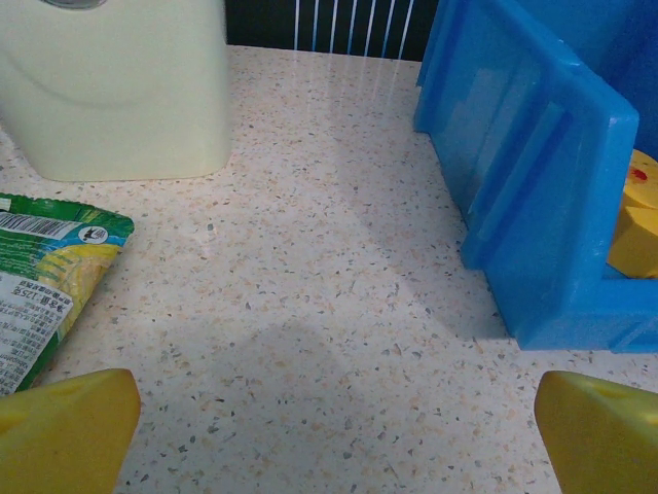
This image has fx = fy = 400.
What's the range from the camera to pixel (96, 159)?
(A) 8.9 in
(B) 5.2 in
Answer: (A) 8.9 in
Work out which of pixel (297, 76) and pixel (399, 274) is closer to the camera.
(A) pixel (297, 76)
(B) pixel (399, 274)
Answer: (B) pixel (399, 274)
please estimate depth for pixel (552, 238)
(A) 2.8 in
(B) 5.8 in
(C) 4.0 in
(D) 8.2 in
Answer: (B) 5.8 in
Looking at this photo, what's the depth of pixel (335, 280)?
(A) 8.3 in
(B) 17.1 in
(C) 4.0 in
(D) 1.9 in
Answer: (A) 8.3 in
Depth reading at pixel (239, 86)?
(A) 39.8 in
(B) 22.9 in
(C) 13.2 in
Answer: (C) 13.2 in
I want to know how far pixel (656, 160) is from the camera.
(A) 6.7 in
(B) 3.2 in
(C) 9.6 in
(D) 4.7 in
Answer: (C) 9.6 in
What distance is there between pixel (96, 159) and pixel (552, 238)?
(A) 18.1 in
(B) 4.7 in
(C) 9.2 in
Answer: (C) 9.2 in
